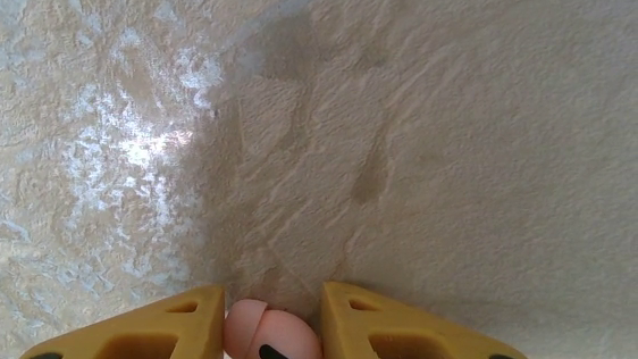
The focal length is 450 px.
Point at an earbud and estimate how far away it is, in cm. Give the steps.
Pixel: (277, 356)
Edges: (233, 357), (317, 338)
Size in the image = √((317 - 233)² + (357 - 338)²) = 86 px
True size ≈ 1.7 cm
Depth = focal length × true size / size in the image = 450 × 1.7 / 86 = 8.9 cm
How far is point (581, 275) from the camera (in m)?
0.077
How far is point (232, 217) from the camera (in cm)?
8.6
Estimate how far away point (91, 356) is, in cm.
6.4
